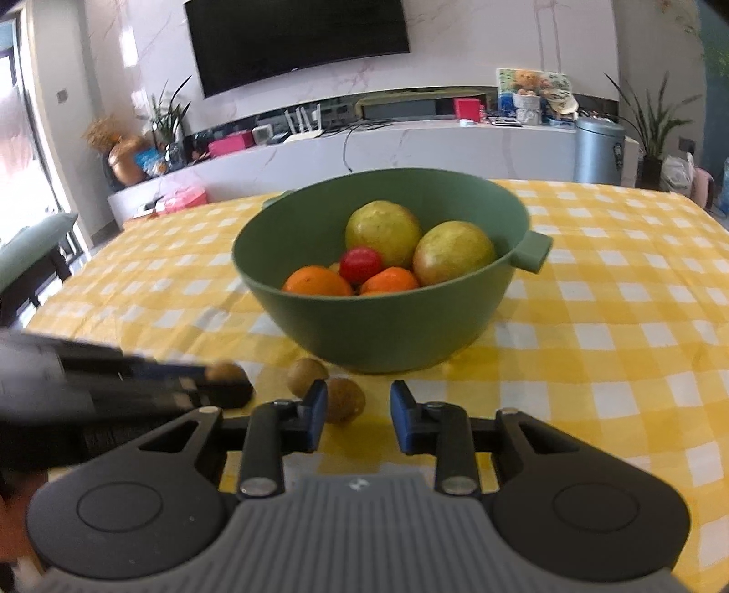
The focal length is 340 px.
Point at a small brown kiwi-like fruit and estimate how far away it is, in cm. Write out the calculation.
Pixel: (305, 367)
Opposite edges: (289, 388), (320, 362)
Apparent size = √((320 - 289)² + (388 - 362)²) = 40 px
Physical size ≈ 2.5 cm
Distance from the camera = focal length · physical size / apparent size = 340 · 2.5 / 40 = 21.2 cm
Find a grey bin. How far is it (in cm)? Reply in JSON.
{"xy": [601, 138], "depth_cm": 103.6}
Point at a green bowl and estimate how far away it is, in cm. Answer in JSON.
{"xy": [396, 332], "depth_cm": 16.1}
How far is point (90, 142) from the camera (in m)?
1.65
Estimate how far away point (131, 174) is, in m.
1.84
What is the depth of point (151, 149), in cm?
185.7
